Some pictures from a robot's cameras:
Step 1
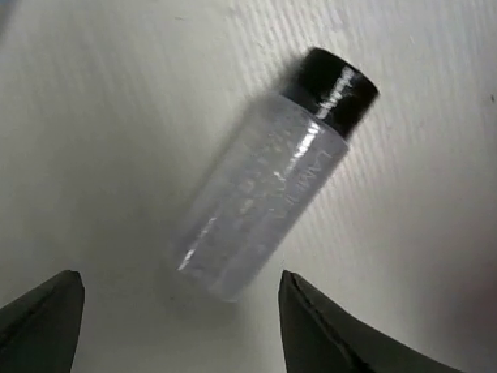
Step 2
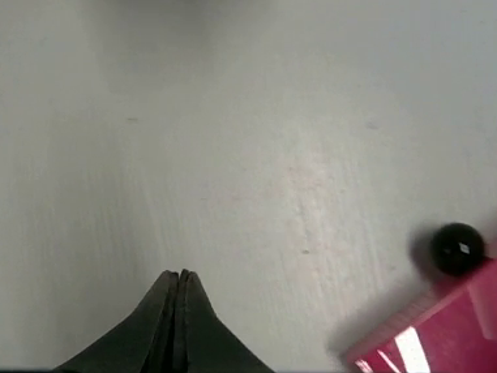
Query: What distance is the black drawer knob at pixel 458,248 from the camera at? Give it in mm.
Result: Judging by eye, the black drawer knob at pixel 458,248 is 280 mm from the camera.
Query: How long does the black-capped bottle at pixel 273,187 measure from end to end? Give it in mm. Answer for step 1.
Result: At full length, the black-capped bottle at pixel 273,187 measures close to 95 mm.
